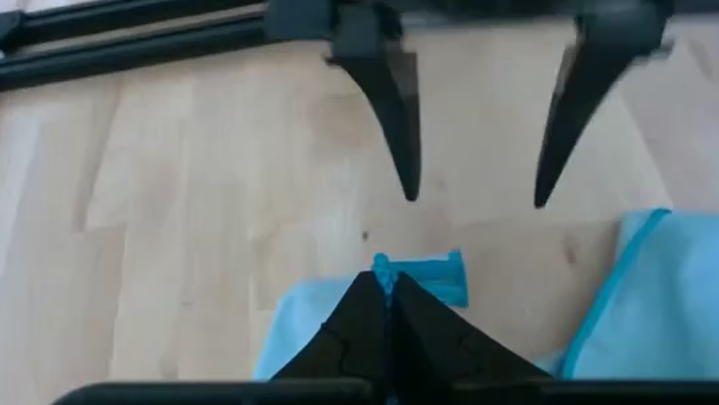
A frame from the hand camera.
depth of the spot at 561,288
A. 27.0 cm
B. 13.7 cm
C. 53.6 cm
-> A
What distance is the spot at 702,292 from the camera at?
A. 11.5 cm
B. 22.8 cm
-> B
Distance of the spot at 426,181 from the lens?
A. 18.8 cm
B. 31.2 cm
-> B
Find out if the spot at 325,181 is farther than 80 cm from the camera
A. Yes
B. No
-> B
How far is it from the spot at 561,288 over to the spot at 667,213?
A. 7.4 cm
B. 3.6 cm
C. 15.2 cm
D. 31.1 cm
-> A
Where along the depth axis is the spot at 282,308, counting from the camera?
A. 50.4 cm
B. 28.0 cm
C. 163.3 cm
D. 90.7 cm
-> B
Please identify which of the spot at 242,187 and the spot at 667,213 is nearest the camera.
A. the spot at 242,187
B. the spot at 667,213
-> B
